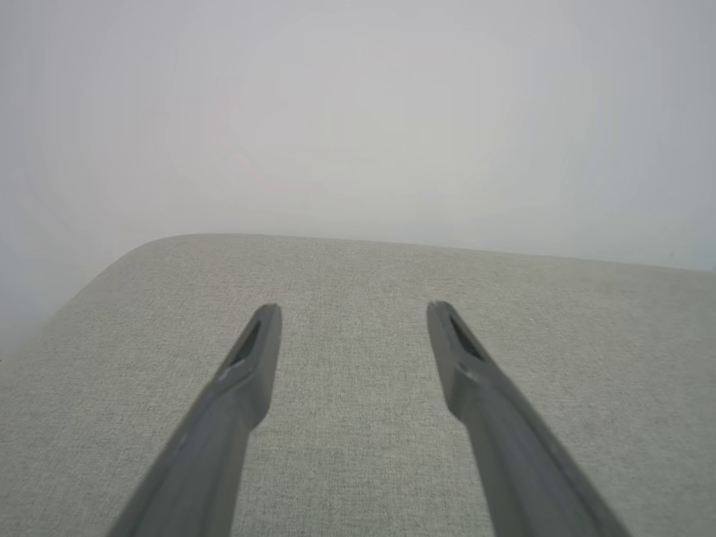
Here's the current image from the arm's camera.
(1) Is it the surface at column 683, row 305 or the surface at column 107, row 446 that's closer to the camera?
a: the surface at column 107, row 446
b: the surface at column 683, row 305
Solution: a
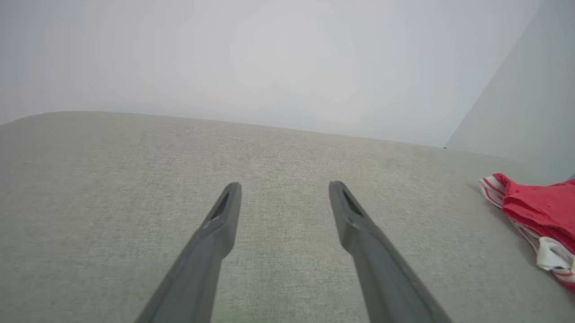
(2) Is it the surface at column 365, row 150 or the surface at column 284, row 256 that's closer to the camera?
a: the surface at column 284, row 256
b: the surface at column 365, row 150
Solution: a
